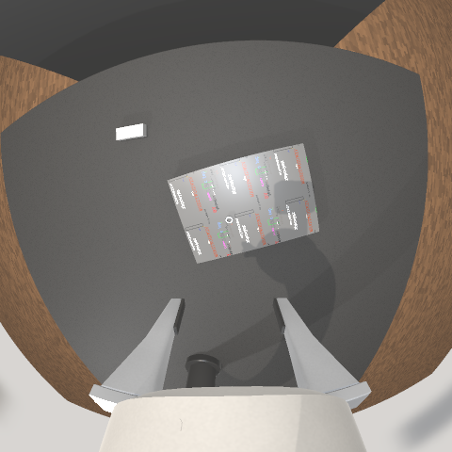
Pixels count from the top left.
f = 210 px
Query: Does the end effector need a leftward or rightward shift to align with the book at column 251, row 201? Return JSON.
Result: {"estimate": "right"}
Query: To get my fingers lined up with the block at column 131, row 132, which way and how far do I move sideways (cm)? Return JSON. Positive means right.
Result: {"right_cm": -14}
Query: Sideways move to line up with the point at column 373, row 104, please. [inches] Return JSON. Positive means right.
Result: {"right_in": 10}
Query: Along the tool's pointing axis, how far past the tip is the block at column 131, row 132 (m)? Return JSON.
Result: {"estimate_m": 0.21}
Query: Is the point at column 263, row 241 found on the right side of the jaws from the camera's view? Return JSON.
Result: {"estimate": true}
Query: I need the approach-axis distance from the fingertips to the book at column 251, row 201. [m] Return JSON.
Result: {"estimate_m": 0.20}
